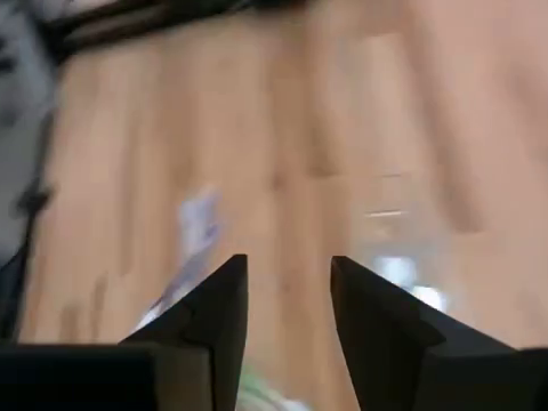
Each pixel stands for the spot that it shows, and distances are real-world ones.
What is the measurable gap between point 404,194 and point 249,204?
16.7 cm

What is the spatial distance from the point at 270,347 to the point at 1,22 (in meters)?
0.560

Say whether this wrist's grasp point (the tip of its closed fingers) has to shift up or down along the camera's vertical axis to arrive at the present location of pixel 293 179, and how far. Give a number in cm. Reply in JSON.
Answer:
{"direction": "up", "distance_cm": 4.8}

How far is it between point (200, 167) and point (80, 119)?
21.3cm

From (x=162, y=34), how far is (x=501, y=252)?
519 millimetres

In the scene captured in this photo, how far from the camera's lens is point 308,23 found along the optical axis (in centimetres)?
49.9

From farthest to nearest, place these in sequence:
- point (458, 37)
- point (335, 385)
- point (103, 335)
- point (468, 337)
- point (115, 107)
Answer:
1. point (115, 107)
2. point (458, 37)
3. point (103, 335)
4. point (335, 385)
5. point (468, 337)

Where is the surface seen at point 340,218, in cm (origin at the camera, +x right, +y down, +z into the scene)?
(7.0, 1.4, 39.8)

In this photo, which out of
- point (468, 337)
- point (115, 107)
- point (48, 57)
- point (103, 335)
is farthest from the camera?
point (48, 57)

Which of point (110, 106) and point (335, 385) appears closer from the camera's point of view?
point (335, 385)

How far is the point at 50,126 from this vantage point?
1.712ft

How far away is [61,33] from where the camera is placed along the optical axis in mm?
567

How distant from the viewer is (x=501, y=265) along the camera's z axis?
1.165 ft

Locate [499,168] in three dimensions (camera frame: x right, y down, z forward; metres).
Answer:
(0.229, -0.038, 0.387)

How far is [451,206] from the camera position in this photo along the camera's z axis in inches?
15.05

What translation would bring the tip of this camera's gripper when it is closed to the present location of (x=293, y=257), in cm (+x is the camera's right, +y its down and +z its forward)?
(1.6, 3.6, 28.3)

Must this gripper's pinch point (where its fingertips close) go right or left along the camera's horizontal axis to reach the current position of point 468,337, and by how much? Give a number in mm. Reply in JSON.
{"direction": "right", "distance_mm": 27}

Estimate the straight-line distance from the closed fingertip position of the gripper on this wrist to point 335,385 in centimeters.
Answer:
28.1

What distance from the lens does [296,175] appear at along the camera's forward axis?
424mm

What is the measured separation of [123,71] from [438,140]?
436 millimetres

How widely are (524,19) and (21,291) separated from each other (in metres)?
0.679

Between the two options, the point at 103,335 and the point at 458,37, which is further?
the point at 458,37

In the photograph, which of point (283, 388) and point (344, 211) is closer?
point (283, 388)

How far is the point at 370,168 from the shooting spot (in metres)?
0.412

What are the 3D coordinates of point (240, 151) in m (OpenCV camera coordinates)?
(-0.041, -0.066, 0.449)

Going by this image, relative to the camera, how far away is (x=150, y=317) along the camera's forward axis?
389 millimetres

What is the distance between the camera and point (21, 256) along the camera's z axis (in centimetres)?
45.2
